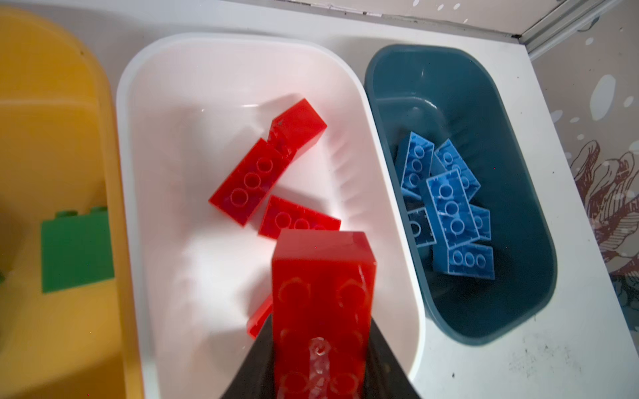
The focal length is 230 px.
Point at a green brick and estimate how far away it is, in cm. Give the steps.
Position in the image: (77, 248)
Opposite edges: (71, 214), (78, 286)
Span in the image = √((78 - 71)² + (286 - 214)²) = 72 px
Actual span ≈ 3.9 cm
Distance = focal length · actual span / span in the image = 230 · 3.9 / 72 = 12.5 cm
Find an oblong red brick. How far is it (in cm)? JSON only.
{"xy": [321, 276], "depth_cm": 6.5}
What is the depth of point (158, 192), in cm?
14.2
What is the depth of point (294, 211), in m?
0.18
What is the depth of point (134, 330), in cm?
10.6
